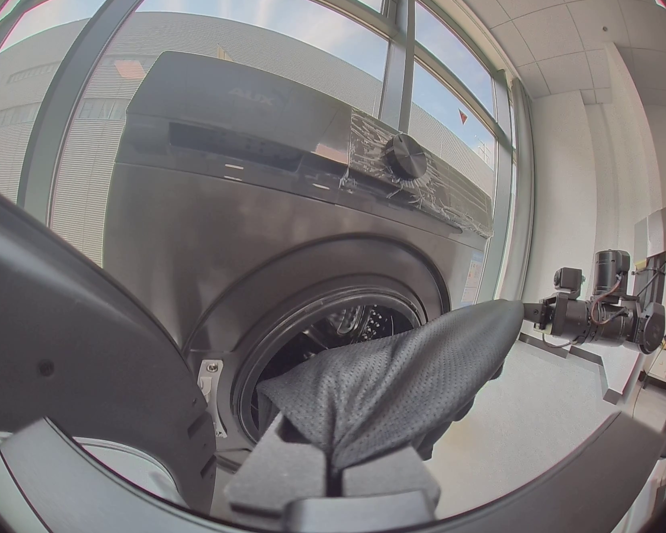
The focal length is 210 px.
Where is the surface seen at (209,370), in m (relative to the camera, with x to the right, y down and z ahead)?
(-0.133, 0.116, 0.194)

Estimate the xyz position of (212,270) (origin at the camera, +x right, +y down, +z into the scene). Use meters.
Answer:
(-0.110, 0.005, 0.173)

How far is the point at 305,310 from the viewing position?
22.9cm

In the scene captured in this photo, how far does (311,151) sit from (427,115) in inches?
54.03

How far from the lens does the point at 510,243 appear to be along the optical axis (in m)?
1.639

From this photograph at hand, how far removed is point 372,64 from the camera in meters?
0.875

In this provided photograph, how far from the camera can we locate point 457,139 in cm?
124.5

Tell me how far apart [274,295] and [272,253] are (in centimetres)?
4.7

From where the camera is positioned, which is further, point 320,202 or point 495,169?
point 495,169

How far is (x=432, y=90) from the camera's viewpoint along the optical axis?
105.8 cm

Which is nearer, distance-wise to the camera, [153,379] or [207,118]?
[153,379]

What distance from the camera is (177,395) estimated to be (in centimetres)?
11.3

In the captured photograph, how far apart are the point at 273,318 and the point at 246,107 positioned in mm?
211

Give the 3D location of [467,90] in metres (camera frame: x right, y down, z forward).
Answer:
(1.080, -1.367, 1.133)

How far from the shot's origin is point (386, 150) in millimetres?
226

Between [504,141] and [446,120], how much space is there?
3.368ft

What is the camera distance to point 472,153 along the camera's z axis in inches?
53.55

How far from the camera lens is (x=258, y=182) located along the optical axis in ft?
0.571

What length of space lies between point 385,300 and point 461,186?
24.2 centimetres

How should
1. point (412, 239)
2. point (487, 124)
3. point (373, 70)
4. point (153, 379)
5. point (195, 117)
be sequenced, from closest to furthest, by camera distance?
point (153, 379)
point (195, 117)
point (412, 239)
point (373, 70)
point (487, 124)

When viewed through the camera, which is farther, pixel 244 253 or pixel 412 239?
pixel 412 239

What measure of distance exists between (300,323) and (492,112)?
98.91 inches

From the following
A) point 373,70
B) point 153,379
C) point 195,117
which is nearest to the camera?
point 153,379
